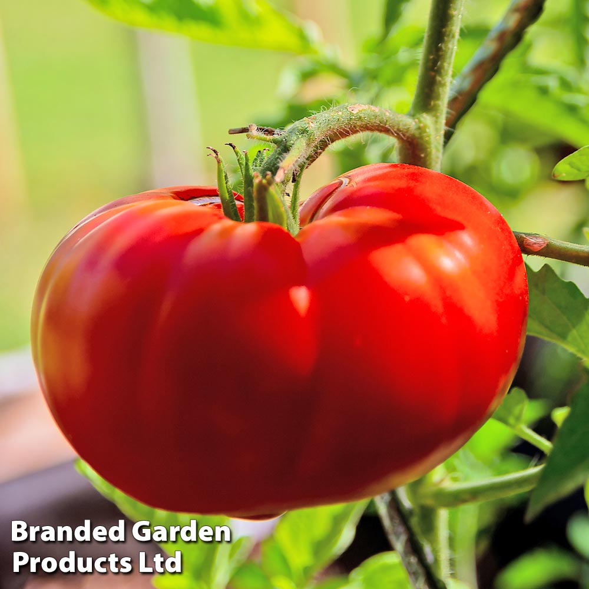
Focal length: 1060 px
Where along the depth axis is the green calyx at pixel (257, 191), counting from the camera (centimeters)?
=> 22.8 cm or so.
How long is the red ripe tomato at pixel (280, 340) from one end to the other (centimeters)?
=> 10.6 cm or so.
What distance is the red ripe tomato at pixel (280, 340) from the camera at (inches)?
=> Roughly 8.8 in from the viewpoint.
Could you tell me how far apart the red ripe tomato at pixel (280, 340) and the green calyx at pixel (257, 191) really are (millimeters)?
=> ~33 mm
